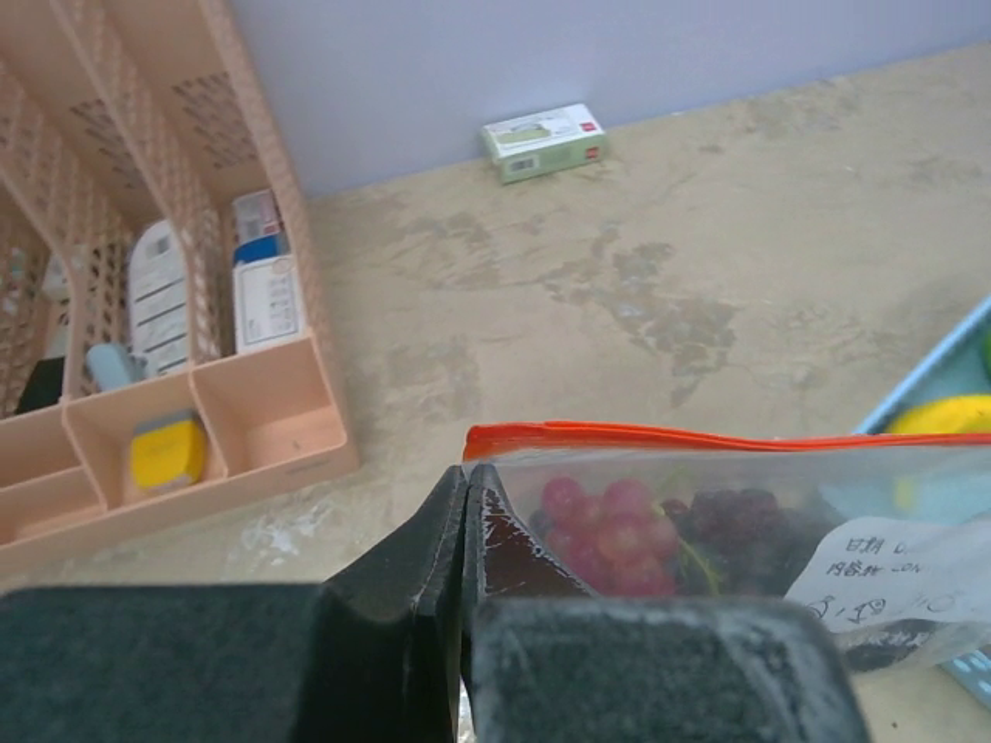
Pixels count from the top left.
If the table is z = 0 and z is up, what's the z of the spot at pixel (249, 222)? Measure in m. 0.023 m
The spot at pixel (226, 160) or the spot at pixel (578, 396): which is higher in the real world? The spot at pixel (226, 160)
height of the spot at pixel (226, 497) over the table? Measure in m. 0.020 m
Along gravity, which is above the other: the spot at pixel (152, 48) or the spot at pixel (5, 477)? The spot at pixel (152, 48)
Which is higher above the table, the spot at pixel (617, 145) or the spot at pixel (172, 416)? The spot at pixel (172, 416)
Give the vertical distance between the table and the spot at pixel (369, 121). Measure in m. 0.060 m
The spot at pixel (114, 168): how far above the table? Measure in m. 0.079 m
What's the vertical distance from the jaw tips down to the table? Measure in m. 0.272 m
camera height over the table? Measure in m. 0.410 m
